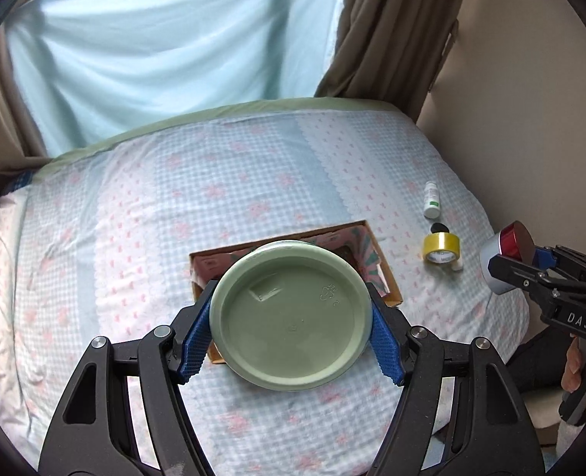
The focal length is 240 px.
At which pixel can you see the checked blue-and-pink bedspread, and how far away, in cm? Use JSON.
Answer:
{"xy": [138, 228], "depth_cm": 44.9}

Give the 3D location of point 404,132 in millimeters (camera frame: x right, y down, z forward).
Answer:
(407, -381, 731)

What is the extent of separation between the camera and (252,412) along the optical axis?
12.94 inches

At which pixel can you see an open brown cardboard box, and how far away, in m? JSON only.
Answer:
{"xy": [384, 274], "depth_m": 0.392}

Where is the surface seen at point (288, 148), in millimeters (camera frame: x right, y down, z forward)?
(-12, -240, 607)

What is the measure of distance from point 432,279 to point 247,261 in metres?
0.549

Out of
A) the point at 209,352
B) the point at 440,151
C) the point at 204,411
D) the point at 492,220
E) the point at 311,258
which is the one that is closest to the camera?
the point at 311,258

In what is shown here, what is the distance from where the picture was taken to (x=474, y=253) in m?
0.540

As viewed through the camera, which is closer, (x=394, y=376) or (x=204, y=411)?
(x=394, y=376)

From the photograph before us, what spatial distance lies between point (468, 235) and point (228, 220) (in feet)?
2.188

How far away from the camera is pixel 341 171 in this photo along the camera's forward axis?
0.597 meters

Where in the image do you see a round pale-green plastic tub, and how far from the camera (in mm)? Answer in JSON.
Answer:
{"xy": [290, 314], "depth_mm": 94}

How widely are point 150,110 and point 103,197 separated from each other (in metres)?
0.496

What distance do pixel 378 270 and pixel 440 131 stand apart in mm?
857

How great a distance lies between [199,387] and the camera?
13.25 inches

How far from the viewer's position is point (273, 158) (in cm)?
58.5

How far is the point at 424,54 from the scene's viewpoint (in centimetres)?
63.6

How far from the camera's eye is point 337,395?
361 mm

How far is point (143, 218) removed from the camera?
462 millimetres

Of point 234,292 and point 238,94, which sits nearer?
point 234,292
